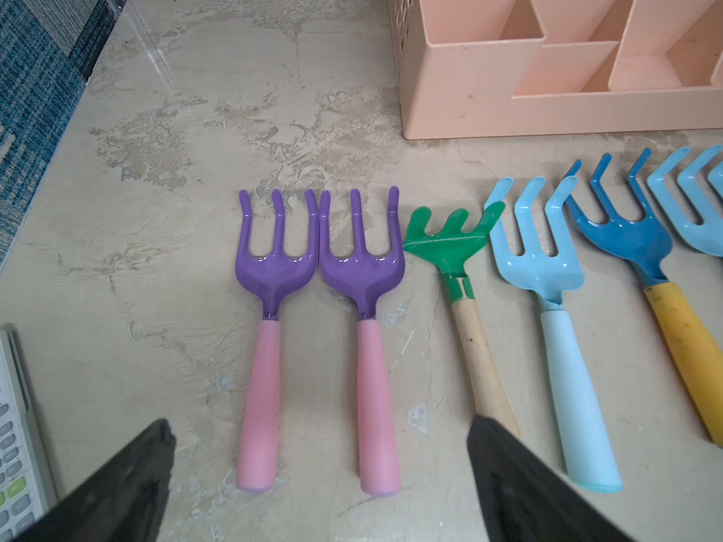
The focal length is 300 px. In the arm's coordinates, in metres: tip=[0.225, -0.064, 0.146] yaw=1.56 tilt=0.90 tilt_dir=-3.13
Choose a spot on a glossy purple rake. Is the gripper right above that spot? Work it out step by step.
Glossy purple rake: pixel (271, 275)
Where the gripper would land: (334, 421)
Offset right in the picture ≈ -0.051 m
Offset up in the picture ≈ 0.104 m
Picture right, in the arm's axes = (cos(yaw), sin(yaw)) = (cos(1.56), sin(1.56)) = (0.011, 1.000)
Picture up, in the arm's axes = (-sin(yaw), cos(yaw)) = (-1.000, 0.011)
Move = offset right × picture right + offset up × picture up = -0.051 × (0.011, 1.000) + 0.104 × (-1.000, 0.011) = (-0.105, -0.050) m
Goal = tip + move = (0.225, -0.064) + (-0.105, -0.050) = (0.120, -0.114) m
Distance to move = √((-0.105)² + (-0.050)²) = 0.116 m
Lined up (within 0.02 m)? 0.116 ≥ 0.02, so no
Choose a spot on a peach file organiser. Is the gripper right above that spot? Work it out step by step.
Peach file organiser: pixel (506, 66)
Where the gripper would land: (334, 421)
Offset right in the picture ≈ 0.137 m
Offset up in the picture ≈ 0.230 m
Picture right, in the arm's axes = (cos(yaw), sin(yaw)) = (cos(1.56), sin(1.56)) = (0.011, 1.000)
Picture up, in the arm's axes = (-sin(yaw), cos(yaw)) = (-1.000, 0.011)
Move = offset right × picture right + offset up × picture up = 0.137 × (0.011, 1.000) + 0.230 × (-1.000, 0.011) = (-0.228, 0.140) m
Goal = tip + move = (0.225, -0.064) + (-0.228, 0.140) = (-0.003, 0.076) m
Distance to move = √((-0.228)² + 0.140²) = 0.268 m
Lined up (within 0.02 m)? 0.268 ≥ 0.02, so no
